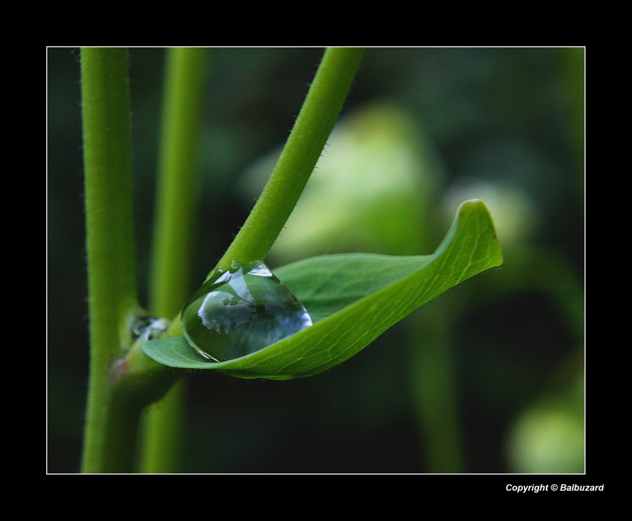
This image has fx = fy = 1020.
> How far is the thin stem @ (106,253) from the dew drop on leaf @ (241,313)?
1.0 cm
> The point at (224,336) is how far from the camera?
6.9 cm
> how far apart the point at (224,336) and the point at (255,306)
0.3 cm
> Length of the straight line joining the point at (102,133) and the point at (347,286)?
2.1 cm
